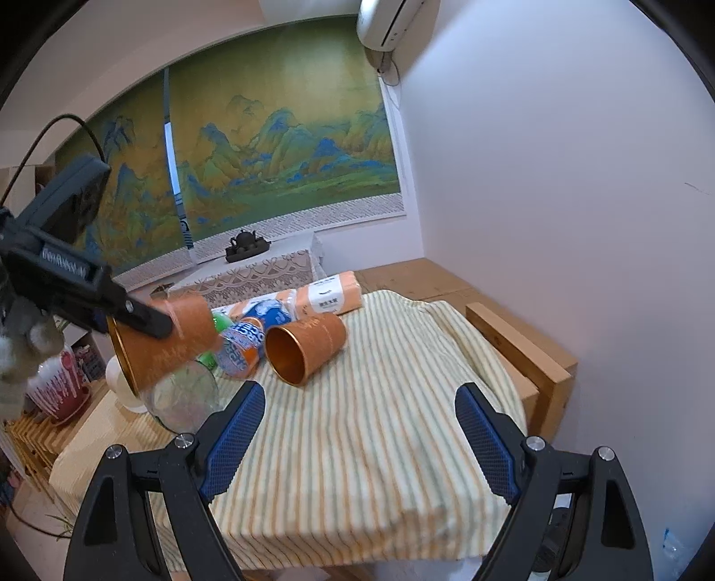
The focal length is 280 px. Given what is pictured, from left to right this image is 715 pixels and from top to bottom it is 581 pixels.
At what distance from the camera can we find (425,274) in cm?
154.7

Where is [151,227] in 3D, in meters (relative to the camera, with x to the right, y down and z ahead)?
(-1.481, -0.586, 1.495)

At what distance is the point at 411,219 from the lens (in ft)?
5.86

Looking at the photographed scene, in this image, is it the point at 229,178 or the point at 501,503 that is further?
the point at 229,178

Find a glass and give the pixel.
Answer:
[186, 398]

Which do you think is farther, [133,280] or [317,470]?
[133,280]

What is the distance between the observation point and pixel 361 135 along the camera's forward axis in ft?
5.00

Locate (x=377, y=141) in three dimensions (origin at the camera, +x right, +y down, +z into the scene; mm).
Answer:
(125, -1093, 1551)

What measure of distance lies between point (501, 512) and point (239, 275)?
3.801ft

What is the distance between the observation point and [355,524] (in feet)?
0.47

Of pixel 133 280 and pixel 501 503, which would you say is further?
pixel 133 280

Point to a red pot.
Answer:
(58, 393)

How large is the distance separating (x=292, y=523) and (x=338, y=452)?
0.07m

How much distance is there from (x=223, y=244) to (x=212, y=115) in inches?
36.69

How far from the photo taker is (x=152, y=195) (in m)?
1.42

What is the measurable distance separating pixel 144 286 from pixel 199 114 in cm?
131.5

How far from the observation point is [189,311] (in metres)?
0.17

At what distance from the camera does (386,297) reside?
489 mm

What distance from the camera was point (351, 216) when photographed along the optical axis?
1732 mm
